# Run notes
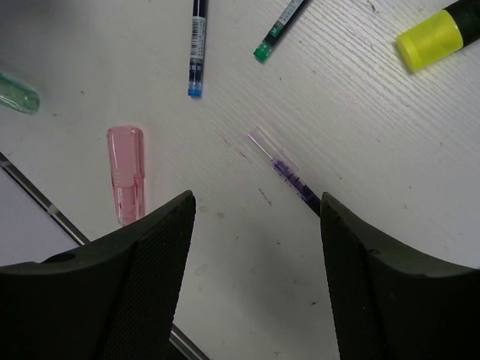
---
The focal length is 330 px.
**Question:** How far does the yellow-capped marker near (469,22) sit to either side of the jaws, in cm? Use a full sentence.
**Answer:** Compared with the fingertips, the yellow-capped marker near (469,22) sits off to the side by 12.7 centimeters to the right.

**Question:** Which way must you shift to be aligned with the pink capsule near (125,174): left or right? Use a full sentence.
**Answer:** In this image, the pink capsule near (125,174) sits on the gripper's left.

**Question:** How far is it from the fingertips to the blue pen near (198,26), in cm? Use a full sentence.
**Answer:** The separation between the fingertips and the blue pen near (198,26) measures 15.6 centimeters.

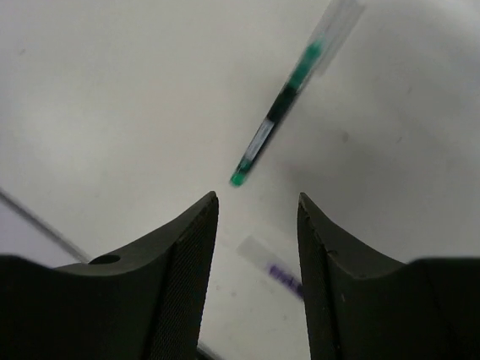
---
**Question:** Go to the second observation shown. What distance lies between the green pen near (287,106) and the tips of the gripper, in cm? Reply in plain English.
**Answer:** Straight-line range from the fingertips to the green pen near (287,106): 7.3 centimeters.

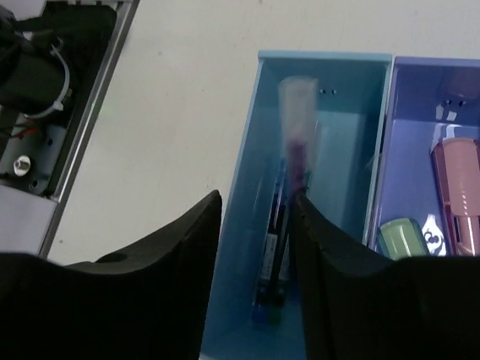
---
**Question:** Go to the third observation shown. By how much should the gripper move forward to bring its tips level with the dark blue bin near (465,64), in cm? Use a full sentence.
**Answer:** Counting only the direction the gripper points, the dark blue bin near (465,64) is ahead of the jaw tips by 5.5 centimeters.

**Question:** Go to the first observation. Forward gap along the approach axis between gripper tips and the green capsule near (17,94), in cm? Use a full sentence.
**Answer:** Depth-wise, along the approach, the green capsule near (17,94) lies in front of the fingers by 14.3 centimeters.

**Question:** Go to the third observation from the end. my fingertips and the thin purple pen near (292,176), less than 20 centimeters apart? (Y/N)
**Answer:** Y

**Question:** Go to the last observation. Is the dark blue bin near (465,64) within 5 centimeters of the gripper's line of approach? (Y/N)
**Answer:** N

